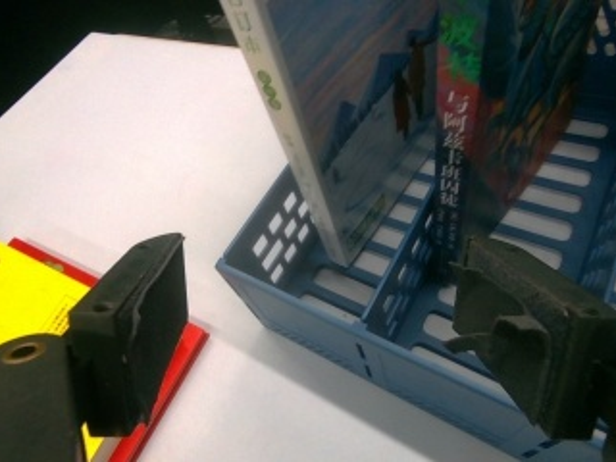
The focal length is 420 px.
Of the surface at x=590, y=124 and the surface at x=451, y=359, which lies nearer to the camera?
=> the surface at x=451, y=359
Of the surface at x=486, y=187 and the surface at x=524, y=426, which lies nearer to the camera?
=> the surface at x=524, y=426
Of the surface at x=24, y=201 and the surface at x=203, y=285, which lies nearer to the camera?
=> the surface at x=203, y=285
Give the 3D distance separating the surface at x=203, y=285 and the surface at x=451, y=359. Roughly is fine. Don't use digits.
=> eighteen centimetres
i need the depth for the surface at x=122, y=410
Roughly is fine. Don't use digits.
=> seven centimetres
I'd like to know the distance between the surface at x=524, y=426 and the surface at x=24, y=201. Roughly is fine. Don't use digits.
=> forty-eight centimetres
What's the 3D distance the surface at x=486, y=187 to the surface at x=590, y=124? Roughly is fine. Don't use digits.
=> sixteen centimetres
